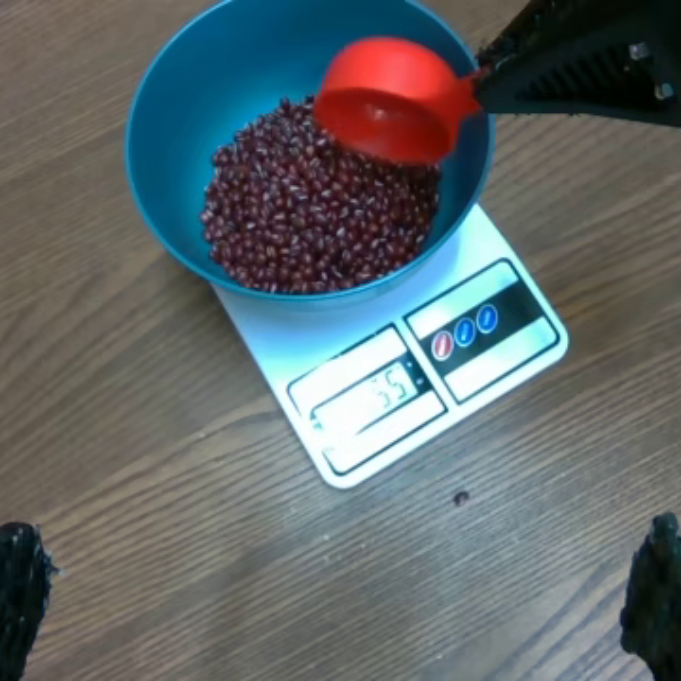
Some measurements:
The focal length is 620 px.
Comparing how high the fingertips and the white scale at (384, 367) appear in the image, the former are lower.
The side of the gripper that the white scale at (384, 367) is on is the right.
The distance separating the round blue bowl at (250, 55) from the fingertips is 29.7 centimeters.
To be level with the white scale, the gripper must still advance 21.7 centimeters.
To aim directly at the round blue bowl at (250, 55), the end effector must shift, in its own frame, up.
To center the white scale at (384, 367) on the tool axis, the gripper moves 2.1 centimeters to the right and 8.4 centimeters down.
